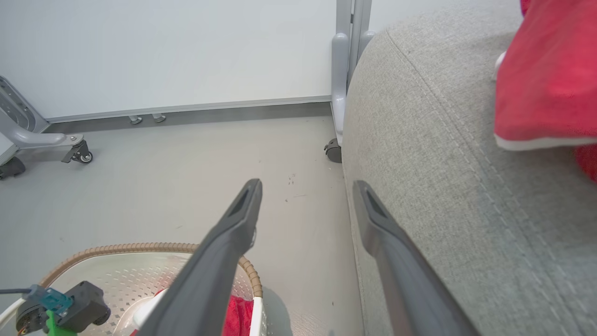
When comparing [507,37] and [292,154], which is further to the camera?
[292,154]

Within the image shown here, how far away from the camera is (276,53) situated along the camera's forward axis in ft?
1.88

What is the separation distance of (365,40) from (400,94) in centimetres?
41.5

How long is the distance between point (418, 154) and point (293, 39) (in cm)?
49.7

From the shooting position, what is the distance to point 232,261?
2.90 inches

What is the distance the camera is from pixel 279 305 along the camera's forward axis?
1.219 ft

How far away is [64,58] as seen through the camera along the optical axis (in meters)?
0.57

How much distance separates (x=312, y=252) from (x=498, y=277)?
351 mm

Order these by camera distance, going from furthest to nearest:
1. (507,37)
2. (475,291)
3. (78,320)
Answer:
1. (78,320)
2. (507,37)
3. (475,291)

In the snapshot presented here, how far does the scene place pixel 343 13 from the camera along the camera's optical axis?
0.51 meters

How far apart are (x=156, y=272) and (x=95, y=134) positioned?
27.73 inches

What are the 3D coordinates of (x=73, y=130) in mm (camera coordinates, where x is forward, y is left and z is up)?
(796, 806, 130)

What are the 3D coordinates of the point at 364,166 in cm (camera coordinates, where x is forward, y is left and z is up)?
(24.7, -7.2, 0.0)

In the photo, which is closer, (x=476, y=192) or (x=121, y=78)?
(x=476, y=192)

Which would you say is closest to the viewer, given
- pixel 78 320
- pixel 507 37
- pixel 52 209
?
pixel 507 37

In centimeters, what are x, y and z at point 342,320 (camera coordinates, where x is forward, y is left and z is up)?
(35.0, -6.9, -23.8)

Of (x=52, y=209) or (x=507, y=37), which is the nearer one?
(x=507, y=37)

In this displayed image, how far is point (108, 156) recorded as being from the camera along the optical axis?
0.68 meters

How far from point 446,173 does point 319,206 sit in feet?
1.20

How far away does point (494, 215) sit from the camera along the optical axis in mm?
110

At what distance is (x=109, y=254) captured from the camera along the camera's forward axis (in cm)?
30.2

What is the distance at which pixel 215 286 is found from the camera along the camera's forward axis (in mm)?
62
